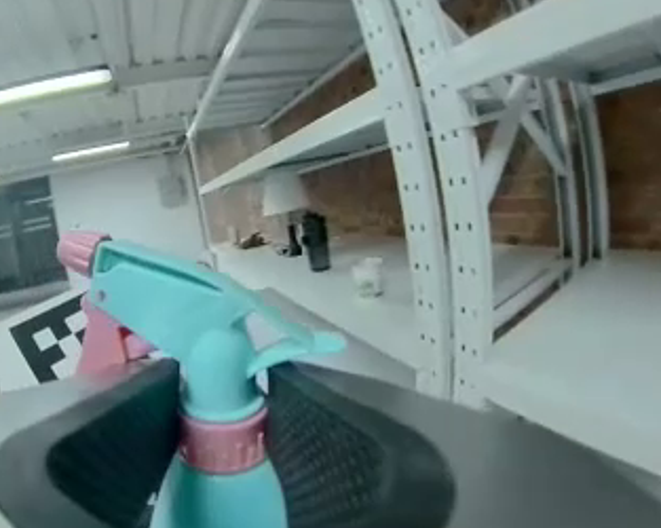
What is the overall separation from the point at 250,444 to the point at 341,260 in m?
1.15

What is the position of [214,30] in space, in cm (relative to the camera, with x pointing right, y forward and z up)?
(-97.0, 237.4, 221.3)

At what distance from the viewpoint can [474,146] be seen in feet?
1.35

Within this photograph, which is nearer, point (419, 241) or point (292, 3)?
point (419, 241)

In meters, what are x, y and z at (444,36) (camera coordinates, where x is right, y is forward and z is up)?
(0.171, 0.372, 0.287)

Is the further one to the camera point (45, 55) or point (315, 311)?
point (45, 55)

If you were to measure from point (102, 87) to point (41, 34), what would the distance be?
72.2 cm

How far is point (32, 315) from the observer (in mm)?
105

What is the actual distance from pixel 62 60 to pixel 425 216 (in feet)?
10.85

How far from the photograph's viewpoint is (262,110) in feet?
6.54

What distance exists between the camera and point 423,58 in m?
0.40

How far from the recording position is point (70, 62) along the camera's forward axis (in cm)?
188.5

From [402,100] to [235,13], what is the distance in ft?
9.08

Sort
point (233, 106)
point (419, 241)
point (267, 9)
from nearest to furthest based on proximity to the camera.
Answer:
point (419, 241) → point (267, 9) → point (233, 106)

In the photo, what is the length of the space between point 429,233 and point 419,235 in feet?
0.07

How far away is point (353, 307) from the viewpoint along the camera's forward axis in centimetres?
79.9

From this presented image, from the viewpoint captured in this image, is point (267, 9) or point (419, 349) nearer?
point (419, 349)

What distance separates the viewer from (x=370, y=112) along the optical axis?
50.4 centimetres

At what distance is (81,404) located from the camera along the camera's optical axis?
0.06 meters

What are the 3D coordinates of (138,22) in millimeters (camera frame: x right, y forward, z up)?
(-1442, 1786, 1975)

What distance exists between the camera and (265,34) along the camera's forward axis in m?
0.90

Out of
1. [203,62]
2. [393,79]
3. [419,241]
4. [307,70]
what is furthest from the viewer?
[203,62]

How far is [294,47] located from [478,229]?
3.490 feet
